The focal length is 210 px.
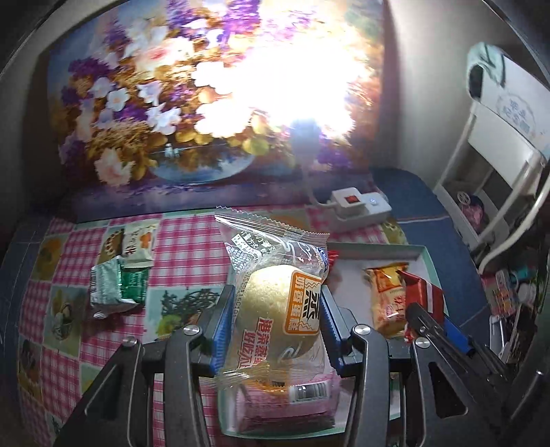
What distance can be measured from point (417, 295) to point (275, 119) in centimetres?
28.1

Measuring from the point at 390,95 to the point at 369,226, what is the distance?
0.287m

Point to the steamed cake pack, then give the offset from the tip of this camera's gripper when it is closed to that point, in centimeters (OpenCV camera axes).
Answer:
[275,302], offset (0.1, -0.4, -3.5)

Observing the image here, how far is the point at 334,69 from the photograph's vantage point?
22.5 centimetres

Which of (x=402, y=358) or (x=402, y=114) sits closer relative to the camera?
(x=402, y=358)

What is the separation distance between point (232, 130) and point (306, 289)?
0.842ft

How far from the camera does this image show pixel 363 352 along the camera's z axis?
64mm

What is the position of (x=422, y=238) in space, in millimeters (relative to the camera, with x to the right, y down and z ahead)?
(280, 4, 329)

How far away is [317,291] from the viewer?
0.109m

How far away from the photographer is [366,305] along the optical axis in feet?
0.820

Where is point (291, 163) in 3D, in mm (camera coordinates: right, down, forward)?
(27, -113, 315)

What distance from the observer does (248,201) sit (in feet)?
1.134

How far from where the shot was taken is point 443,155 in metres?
0.414

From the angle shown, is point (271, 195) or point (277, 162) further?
point (271, 195)

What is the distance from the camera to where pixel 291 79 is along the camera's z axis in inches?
9.20

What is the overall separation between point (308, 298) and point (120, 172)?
355mm

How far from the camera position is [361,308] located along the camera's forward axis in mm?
248

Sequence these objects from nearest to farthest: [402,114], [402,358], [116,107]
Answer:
[402,358], [116,107], [402,114]
